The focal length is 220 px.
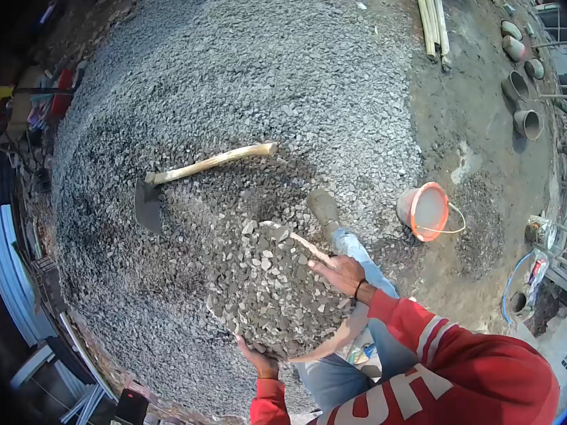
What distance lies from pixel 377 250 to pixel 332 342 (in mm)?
757

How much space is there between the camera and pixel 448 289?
131.4 cm

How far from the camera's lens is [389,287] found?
2.030 ft

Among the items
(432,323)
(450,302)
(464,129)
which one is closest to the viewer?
(432,323)

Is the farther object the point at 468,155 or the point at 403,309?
the point at 468,155

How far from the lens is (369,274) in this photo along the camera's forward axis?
0.686 metres

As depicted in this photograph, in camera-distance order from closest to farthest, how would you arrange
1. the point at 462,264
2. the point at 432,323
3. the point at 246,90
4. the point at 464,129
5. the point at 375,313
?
the point at 432,323
the point at 375,313
the point at 246,90
the point at 464,129
the point at 462,264

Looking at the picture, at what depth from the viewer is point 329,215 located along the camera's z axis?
0.954 m

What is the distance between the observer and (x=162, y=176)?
82.6 cm

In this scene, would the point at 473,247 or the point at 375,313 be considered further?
the point at 473,247

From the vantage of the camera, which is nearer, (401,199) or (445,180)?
(401,199)

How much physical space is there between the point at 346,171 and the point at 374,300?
2.227 ft

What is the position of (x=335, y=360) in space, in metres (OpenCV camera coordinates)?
(0.164, 0.490, 0.583)

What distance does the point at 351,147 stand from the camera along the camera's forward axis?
970mm

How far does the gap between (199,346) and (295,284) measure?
113.3 centimetres

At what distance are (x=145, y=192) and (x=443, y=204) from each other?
4.724ft

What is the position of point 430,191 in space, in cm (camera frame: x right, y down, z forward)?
(69.4, -10.1, 86.4)

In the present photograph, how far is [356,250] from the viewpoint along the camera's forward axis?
2.746 ft

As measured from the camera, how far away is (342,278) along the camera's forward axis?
16.76 inches

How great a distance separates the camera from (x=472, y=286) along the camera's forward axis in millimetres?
1249

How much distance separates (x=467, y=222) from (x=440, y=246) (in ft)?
0.891

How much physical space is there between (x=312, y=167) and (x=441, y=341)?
33.92 inches

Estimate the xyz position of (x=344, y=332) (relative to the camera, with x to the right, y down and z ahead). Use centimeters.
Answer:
(19.0, 38.2, 59.8)
